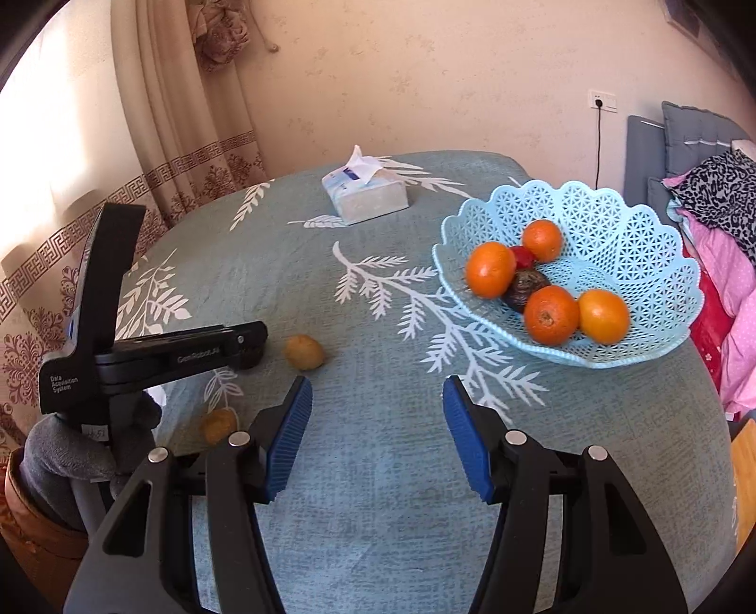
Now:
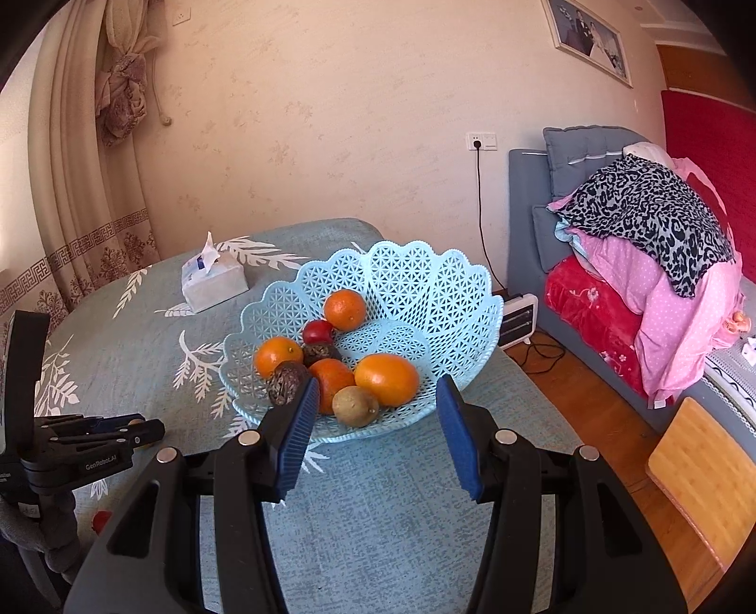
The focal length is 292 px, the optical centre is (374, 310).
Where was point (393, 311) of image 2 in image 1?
[582, 251]
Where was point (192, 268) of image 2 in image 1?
[341, 179]
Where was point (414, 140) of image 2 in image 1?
[538, 88]
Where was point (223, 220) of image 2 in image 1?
[339, 145]
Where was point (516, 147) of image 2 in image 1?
[635, 114]
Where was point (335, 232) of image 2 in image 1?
[487, 164]
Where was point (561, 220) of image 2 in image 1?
[674, 198]
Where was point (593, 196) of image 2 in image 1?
[705, 183]
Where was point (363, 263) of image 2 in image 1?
[554, 198]
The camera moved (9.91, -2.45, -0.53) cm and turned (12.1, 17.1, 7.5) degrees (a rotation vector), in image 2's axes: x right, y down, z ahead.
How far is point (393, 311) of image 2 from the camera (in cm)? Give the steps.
Match in image 1: (582, 251)
Lens distortion: too large to triangulate
Estimated depth: about 28.3 cm
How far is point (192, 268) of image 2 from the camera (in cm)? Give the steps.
Match in image 1: (341, 179)
Lens distortion: too large to triangulate
Estimated depth: about 38.1 cm
